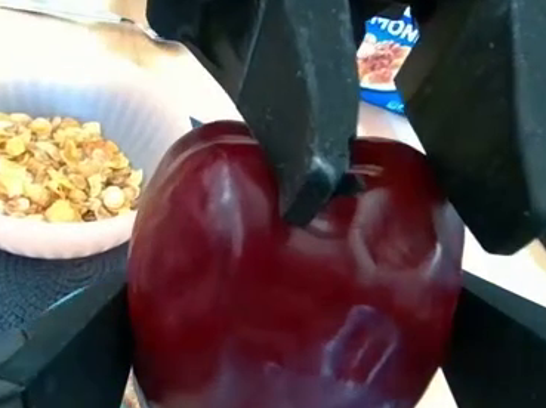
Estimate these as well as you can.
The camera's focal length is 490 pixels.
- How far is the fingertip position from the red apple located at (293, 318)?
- Right now, the red apple located at (293, 318) is 3.1 centimetres from the gripper tips.
